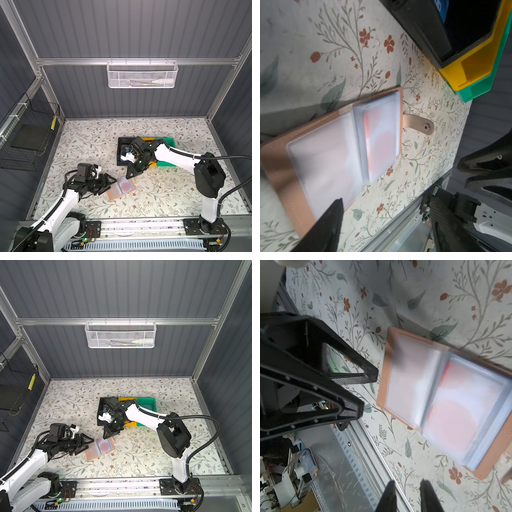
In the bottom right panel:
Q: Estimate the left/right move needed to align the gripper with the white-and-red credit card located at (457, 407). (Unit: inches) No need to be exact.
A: The TCP must translate sideways to align with the white-and-red credit card located at (457, 407), by 2 inches to the right.
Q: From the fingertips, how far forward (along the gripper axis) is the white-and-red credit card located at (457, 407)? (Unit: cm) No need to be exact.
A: For the fingertips to be even with the white-and-red credit card located at (457, 407), the arm must advance 8 centimetres.
